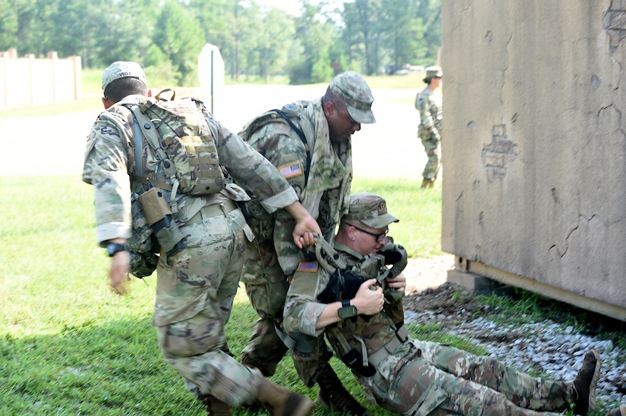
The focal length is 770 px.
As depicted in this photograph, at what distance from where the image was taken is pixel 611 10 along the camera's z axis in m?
4.75

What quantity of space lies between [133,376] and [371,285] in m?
1.91

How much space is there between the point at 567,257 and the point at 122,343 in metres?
3.13

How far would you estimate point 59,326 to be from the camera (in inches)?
227

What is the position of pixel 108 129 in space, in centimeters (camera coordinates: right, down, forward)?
(-94, -36, 354)

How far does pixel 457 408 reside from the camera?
351 cm

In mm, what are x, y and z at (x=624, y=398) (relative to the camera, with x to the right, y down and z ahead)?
(1721, 1051, 4238)

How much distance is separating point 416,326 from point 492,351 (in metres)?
0.68

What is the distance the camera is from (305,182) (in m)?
4.08

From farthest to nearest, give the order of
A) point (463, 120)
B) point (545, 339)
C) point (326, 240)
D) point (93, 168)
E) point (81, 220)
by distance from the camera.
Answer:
point (81, 220)
point (463, 120)
point (545, 339)
point (326, 240)
point (93, 168)

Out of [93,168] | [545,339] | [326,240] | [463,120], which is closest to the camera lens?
[93,168]

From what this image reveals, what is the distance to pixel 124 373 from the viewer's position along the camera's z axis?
486cm

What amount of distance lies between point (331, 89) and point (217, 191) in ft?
2.64

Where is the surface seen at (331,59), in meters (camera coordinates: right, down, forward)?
(1.78, -13.97, 72.12)

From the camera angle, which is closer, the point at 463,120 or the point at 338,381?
the point at 338,381

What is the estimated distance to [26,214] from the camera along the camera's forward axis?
10406mm

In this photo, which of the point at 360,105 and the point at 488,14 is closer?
the point at 360,105

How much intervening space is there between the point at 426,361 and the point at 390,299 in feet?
1.20

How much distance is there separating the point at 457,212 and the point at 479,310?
2.77ft

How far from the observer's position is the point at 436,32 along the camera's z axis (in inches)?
3083

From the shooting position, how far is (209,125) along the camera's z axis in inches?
153

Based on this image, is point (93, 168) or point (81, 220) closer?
point (93, 168)

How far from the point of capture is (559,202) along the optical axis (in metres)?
5.26
